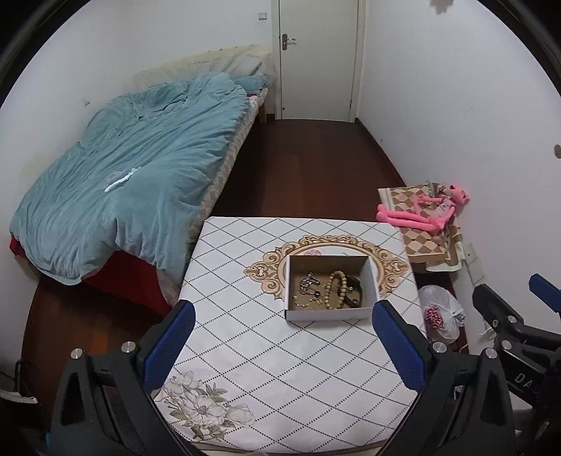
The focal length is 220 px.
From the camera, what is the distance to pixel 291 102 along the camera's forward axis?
204.7cm

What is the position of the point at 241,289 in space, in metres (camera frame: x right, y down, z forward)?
(-0.092, 0.113, 0.467)

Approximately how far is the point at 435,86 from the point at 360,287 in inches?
47.10

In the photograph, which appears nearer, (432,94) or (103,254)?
(103,254)

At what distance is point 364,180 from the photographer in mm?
1461

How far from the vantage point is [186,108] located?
3.663 ft

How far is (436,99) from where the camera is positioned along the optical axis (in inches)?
30.12

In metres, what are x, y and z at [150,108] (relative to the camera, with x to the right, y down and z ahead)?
(-1.101, -1.083, 1.303)

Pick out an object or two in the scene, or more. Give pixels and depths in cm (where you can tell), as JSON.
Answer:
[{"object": "small open cardboard box", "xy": [330, 314], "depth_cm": 37.9}, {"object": "white plastic bag", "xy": [440, 312], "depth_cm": 64.3}, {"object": "teal duvet", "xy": [133, 175], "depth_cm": 46.5}, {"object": "black band", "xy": [354, 291]}, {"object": "closed door", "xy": [316, 60], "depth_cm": 162.3}, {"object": "white diamond-patterned table", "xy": [274, 354], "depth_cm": 37.4}]

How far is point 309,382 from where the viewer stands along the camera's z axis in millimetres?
337

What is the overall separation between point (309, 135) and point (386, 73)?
0.981 meters

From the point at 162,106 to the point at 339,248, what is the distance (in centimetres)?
173.3

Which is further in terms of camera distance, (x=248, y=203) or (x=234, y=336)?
(x=248, y=203)

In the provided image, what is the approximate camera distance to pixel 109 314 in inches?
31.52

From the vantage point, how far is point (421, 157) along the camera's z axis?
1054 millimetres

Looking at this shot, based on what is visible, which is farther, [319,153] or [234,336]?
[319,153]

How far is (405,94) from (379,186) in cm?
72.9

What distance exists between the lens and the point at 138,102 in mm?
1312
